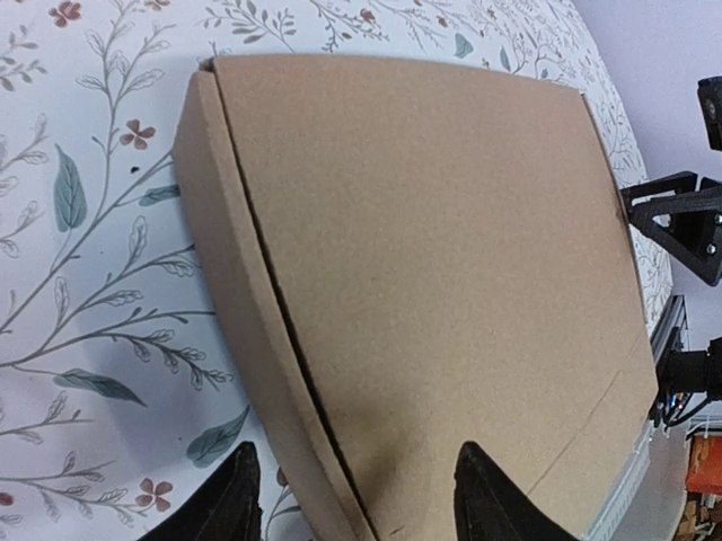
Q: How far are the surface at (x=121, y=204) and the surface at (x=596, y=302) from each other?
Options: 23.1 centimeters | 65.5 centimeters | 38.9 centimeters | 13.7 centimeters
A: 23.1 centimeters
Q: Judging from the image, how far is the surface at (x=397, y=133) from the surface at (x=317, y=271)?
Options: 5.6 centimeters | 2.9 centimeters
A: 5.6 centimeters
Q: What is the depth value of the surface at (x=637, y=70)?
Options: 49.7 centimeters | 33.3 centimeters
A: 49.7 centimeters
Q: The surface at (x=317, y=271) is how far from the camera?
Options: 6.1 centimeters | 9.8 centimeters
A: 9.8 centimeters
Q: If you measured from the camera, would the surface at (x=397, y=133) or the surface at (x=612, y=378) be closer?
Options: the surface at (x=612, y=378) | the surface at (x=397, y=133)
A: the surface at (x=397, y=133)
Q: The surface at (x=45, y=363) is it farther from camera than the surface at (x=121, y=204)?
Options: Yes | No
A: No
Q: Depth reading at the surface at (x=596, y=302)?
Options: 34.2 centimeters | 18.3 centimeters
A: 18.3 centimeters
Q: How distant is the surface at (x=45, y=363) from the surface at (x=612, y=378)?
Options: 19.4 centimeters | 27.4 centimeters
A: 27.4 centimeters
